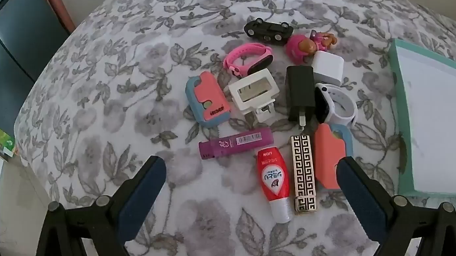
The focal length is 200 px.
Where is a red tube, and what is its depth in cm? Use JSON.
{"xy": [273, 176], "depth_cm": 18.1}
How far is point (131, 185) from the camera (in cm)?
7.3
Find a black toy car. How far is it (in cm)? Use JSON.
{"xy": [275, 34], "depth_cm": 28.0}
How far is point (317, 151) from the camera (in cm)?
19.2
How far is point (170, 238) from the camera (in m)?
0.166
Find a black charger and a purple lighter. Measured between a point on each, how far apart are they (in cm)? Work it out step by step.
Black charger: pixel (299, 77), depth: about 21.6 cm
Purple lighter: pixel (259, 137), depth: about 21.3 cm
Gap in the image plane: about 7.9 cm
Depth gap = 21.6 - 21.3 = 0.3 cm
Distance = sqrt(gap in the image plane^2 + depth gap^2) = sqrt(7.9^2 + 0.3^2) = 7.9 cm
